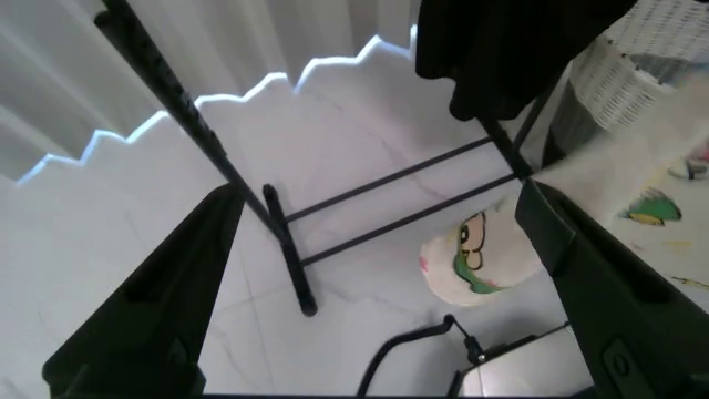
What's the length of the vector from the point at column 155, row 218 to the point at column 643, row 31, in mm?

Looks like 1354 millimeters.

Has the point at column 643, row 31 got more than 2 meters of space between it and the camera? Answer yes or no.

No.

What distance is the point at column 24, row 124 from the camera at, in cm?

Depth: 104.7 centimeters.

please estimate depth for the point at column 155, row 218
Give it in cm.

About 109.2 centimeters.

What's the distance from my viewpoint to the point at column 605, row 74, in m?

Somewhere near 0.692 meters.

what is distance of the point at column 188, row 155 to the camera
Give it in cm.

Somewhere near 118.4 centimeters.

